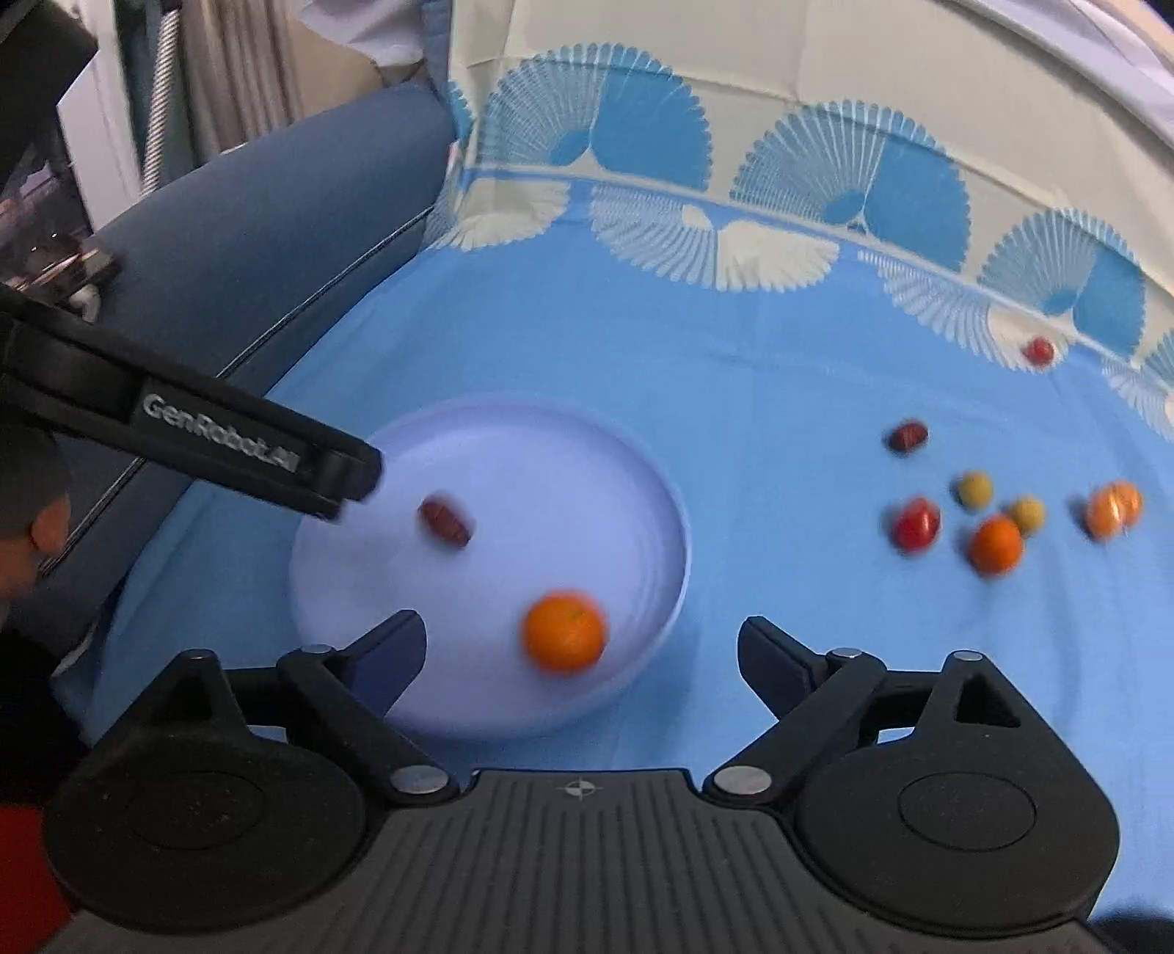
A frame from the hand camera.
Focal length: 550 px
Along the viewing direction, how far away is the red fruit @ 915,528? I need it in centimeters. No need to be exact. 27 centimeters
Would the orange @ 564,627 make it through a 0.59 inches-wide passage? no
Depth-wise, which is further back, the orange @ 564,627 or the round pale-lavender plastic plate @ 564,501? the round pale-lavender plastic plate
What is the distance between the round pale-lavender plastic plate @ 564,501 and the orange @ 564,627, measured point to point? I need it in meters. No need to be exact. 0.09 meters
